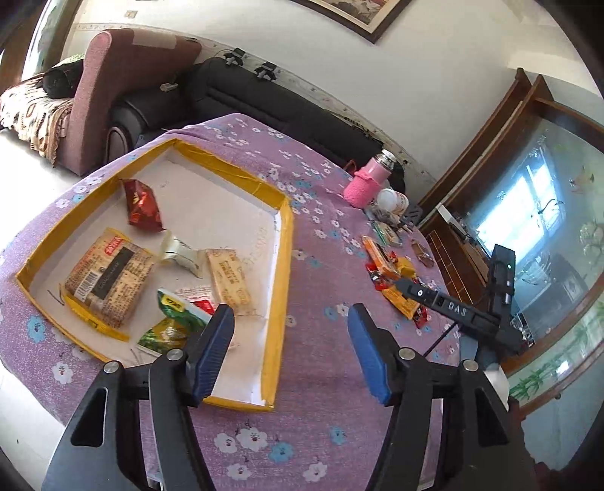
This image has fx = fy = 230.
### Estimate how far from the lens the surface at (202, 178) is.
About 0.35 m

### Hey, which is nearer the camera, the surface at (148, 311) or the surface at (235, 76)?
The surface at (148, 311)

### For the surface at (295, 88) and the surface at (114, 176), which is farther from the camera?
The surface at (295, 88)

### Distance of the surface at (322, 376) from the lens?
About 0.23 m

